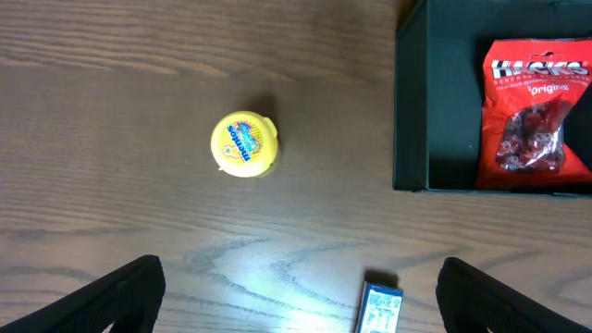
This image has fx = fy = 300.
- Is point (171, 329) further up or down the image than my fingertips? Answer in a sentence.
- Point (171, 329) is further down in the image.
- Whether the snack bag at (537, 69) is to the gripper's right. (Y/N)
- Y.
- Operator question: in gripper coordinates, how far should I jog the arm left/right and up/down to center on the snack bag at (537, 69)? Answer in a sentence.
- The alignment correction needed for the snack bag at (537, 69) in gripper coordinates is 244 millimeters right and 28 millimeters up.
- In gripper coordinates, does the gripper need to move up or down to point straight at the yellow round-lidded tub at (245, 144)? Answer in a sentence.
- In the gripper frame, pointing straight at the yellow round-lidded tub at (245, 144) requires the gripper to move down.
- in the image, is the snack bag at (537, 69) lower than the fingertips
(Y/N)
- N.
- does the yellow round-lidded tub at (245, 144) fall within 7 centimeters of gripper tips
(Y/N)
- N.
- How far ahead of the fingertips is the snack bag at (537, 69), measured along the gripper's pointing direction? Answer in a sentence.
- To be level with the snack bag at (537, 69), the gripper must still advance 244 millimeters.
